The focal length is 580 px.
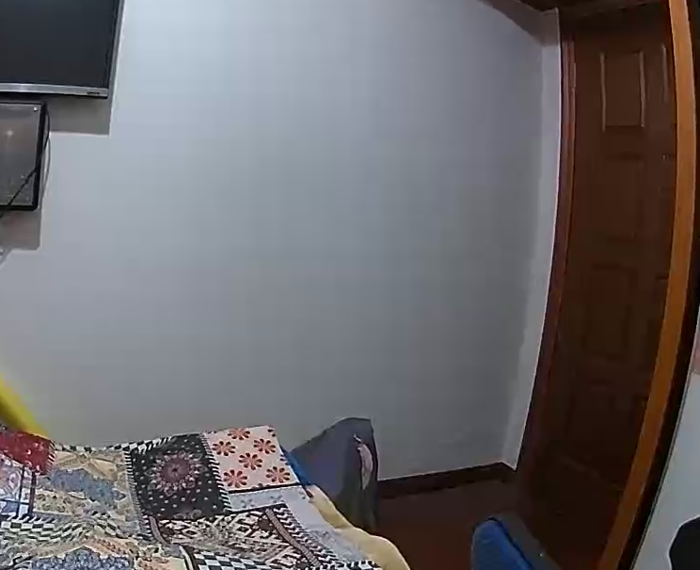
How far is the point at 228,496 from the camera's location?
85.0 cm

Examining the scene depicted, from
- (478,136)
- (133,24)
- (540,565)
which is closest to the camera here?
(540,565)

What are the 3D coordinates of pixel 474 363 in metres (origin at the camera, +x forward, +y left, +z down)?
(2.234, -0.497, 0.294)

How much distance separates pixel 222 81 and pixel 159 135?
0.25 m

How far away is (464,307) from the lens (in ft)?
7.10

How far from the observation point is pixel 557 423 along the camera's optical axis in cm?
216.6

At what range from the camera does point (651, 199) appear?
186.0 cm

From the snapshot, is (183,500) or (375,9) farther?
(375,9)

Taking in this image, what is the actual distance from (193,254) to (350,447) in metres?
0.73

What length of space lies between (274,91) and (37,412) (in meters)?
1.17

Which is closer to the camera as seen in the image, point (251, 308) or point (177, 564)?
point (177, 564)

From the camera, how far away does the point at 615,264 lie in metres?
1.99

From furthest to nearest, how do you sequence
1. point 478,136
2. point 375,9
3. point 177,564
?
point 478,136 > point 375,9 > point 177,564

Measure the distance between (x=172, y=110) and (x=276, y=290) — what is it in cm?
62.1

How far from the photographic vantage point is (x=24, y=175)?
50.56 inches

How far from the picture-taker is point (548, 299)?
2.28m

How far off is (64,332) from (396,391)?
3.782ft

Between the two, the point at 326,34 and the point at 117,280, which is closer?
the point at 117,280

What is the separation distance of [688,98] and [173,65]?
1.34 meters

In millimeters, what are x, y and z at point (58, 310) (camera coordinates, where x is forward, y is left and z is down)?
(1428, 785, 57)

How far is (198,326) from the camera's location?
5.383 feet

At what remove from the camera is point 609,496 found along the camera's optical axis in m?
1.86

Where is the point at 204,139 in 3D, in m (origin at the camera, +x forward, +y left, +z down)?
(1.592, 0.402, -0.423)
